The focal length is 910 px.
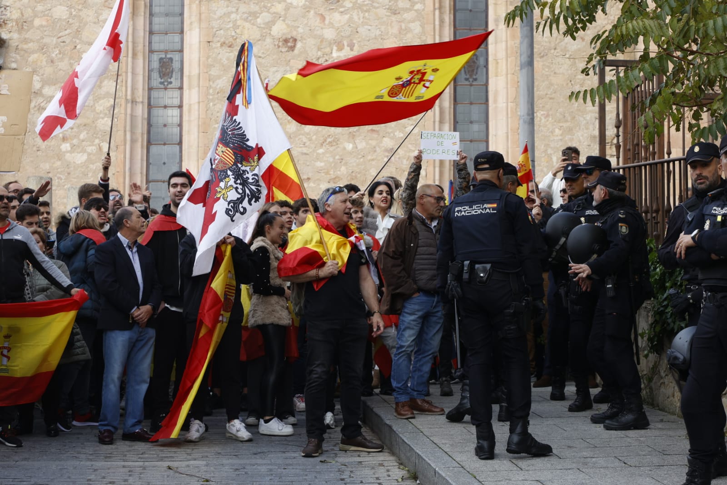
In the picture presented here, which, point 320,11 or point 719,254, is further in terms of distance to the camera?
point 320,11

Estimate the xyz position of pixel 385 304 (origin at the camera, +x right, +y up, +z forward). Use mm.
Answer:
(203, -570, 8352)

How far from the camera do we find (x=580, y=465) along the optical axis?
6062 mm

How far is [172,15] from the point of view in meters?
18.7

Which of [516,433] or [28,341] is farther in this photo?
[28,341]

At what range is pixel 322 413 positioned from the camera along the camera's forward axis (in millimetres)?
7273

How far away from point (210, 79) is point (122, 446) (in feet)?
38.3

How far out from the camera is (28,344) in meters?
8.13

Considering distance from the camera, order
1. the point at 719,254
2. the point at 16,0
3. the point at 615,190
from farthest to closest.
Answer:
1. the point at 16,0
2. the point at 615,190
3. the point at 719,254

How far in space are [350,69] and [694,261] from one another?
4.07 meters

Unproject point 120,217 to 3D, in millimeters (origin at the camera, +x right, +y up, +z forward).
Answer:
(-2159, 220, 8062)

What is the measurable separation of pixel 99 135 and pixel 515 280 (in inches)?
535

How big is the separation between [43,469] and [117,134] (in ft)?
40.9

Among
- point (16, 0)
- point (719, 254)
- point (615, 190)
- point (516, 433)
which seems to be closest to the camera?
point (719, 254)

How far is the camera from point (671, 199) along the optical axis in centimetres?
991

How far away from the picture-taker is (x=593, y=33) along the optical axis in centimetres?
1778

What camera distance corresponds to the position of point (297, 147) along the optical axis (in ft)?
59.6

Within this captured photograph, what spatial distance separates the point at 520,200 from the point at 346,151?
466 inches

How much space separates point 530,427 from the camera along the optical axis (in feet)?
24.6

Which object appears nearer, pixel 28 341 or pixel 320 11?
pixel 28 341

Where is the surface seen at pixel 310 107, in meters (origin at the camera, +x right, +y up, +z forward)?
(-0.49, 1.23, 8.27)

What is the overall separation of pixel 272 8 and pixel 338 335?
12285mm

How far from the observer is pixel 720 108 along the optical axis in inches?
274
